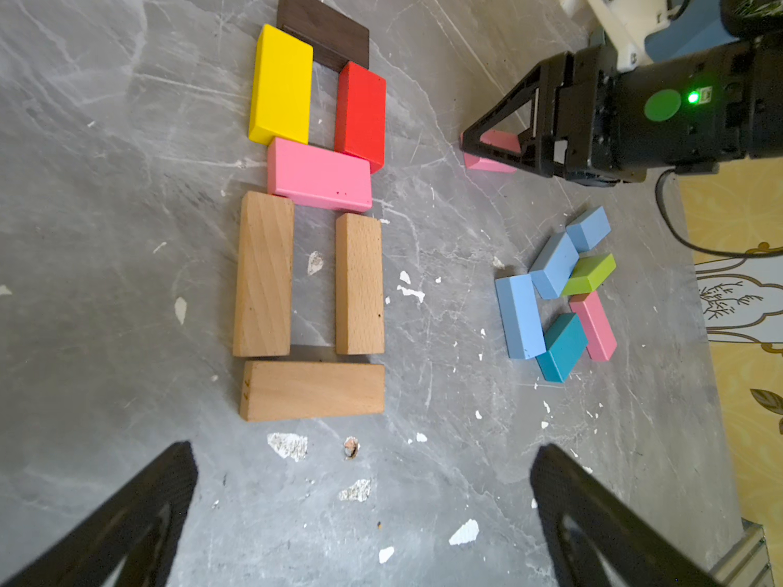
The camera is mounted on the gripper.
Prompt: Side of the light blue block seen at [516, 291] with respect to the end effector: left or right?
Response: right

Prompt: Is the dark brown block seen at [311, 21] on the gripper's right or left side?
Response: left

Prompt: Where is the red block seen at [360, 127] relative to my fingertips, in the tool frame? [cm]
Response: right: 0.2 cm / up: 6.2 cm / forward: 16.5 cm

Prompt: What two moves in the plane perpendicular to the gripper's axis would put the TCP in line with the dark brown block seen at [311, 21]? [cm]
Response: left: 2.8 cm / up: 11.5 cm

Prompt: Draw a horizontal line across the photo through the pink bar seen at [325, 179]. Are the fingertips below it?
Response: yes

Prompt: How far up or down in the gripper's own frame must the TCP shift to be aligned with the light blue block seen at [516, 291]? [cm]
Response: down: 5.2 cm

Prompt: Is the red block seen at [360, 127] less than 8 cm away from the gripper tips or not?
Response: no

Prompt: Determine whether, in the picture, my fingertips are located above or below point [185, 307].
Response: below

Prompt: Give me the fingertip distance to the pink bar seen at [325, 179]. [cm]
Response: 13.8 cm

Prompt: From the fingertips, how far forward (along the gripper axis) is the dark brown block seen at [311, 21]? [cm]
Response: 18.6 cm

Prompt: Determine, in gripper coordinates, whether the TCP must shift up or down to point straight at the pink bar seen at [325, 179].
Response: up

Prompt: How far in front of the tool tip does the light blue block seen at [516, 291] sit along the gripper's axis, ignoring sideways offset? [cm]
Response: 17.0 cm

